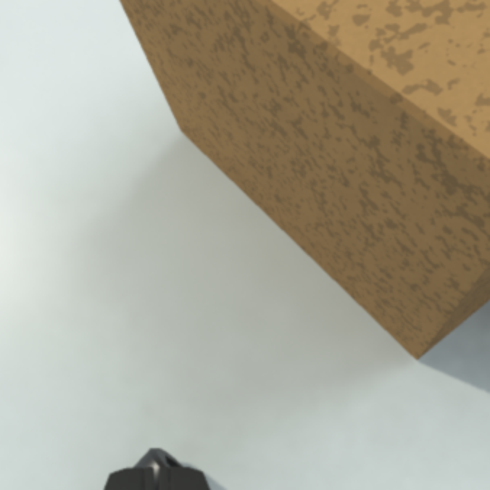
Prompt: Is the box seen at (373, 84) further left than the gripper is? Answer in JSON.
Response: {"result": false}

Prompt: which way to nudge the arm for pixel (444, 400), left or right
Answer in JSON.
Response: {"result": "right"}

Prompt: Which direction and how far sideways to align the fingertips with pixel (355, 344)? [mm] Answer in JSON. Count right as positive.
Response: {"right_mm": 54}

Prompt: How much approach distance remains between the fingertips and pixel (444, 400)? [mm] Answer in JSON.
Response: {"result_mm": 16}

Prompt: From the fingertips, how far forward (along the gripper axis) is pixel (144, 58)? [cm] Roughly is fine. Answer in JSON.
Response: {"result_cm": 12}

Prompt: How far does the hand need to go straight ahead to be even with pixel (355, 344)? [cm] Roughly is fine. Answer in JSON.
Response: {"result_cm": 3}

